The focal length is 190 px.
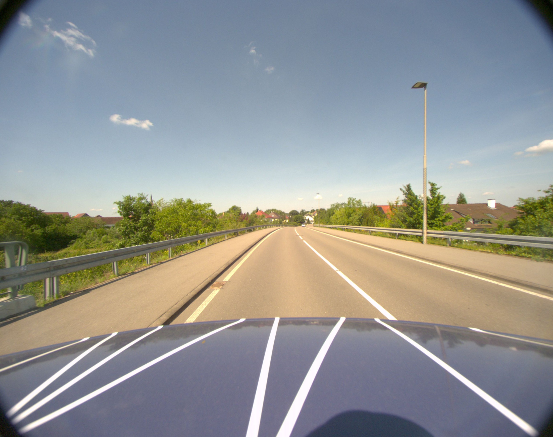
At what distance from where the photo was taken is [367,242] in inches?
499

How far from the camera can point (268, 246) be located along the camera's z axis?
1262 cm

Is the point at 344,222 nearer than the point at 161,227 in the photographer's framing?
No

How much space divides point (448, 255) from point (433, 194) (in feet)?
20.8

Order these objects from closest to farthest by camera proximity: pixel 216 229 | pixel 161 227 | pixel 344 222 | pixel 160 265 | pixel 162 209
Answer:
pixel 160 265 < pixel 161 227 < pixel 162 209 < pixel 216 229 < pixel 344 222

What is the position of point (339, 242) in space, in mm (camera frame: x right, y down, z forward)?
(4373, 1520, 13707)

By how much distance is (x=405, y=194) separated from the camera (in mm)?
13960

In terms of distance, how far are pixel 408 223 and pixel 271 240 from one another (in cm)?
993

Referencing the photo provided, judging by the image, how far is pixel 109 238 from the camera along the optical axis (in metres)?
71.0

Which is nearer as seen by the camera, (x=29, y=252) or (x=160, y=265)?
(x=160, y=265)

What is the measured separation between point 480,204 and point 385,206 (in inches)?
743

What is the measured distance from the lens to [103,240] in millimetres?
69889

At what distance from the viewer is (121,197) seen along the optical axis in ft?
50.0

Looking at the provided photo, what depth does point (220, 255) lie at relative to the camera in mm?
9040

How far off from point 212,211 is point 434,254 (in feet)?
47.7

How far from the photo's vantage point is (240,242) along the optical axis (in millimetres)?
13978

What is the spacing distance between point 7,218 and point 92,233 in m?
27.3

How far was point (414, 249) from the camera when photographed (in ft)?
30.1

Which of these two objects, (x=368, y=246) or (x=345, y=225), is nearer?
(x=368, y=246)

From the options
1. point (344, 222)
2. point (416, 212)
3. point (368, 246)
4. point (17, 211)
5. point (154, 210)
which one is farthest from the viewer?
point (17, 211)

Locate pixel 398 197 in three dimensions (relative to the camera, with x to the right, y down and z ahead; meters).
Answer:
(13.58, -2.55, 21.82)

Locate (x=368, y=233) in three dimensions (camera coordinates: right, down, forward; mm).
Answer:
(8558, 1206, 18216)

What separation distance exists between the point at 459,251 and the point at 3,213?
9285cm
